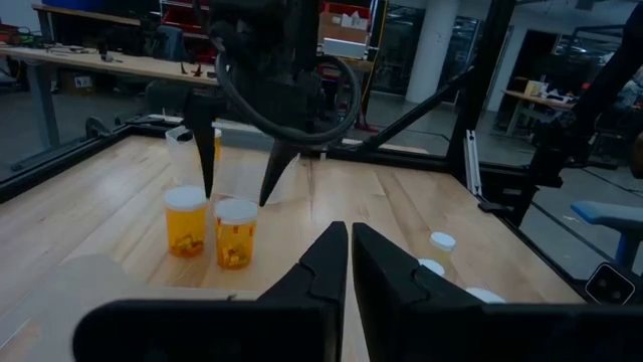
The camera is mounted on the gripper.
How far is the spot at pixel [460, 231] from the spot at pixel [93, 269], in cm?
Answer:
about 49.5 cm
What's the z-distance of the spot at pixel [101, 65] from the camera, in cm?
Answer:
about 206.1 cm
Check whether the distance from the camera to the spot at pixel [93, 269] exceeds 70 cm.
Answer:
no
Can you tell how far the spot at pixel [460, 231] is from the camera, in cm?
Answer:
about 52.4 cm
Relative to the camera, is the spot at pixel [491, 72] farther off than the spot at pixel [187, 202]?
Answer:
yes
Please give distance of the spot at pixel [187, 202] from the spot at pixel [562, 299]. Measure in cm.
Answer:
about 46.1 cm
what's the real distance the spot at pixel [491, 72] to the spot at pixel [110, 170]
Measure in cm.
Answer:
about 76.1 cm
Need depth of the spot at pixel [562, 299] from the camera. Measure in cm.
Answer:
about 39.9 cm
